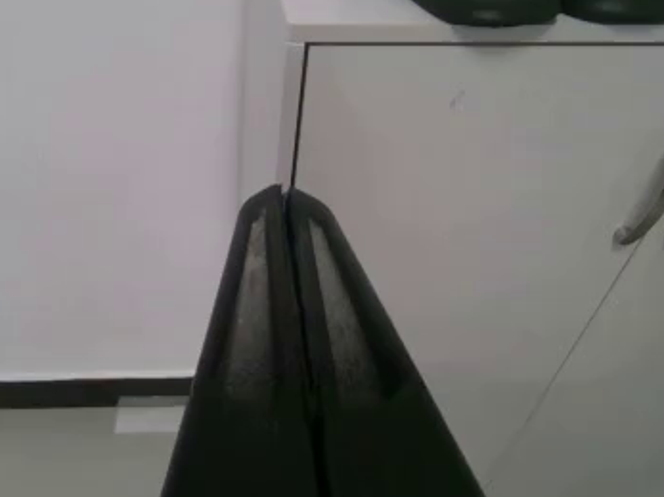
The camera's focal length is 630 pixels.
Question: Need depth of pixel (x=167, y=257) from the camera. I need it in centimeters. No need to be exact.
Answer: 66 cm or so.

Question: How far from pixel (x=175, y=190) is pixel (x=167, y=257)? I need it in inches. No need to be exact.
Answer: About 4 in.

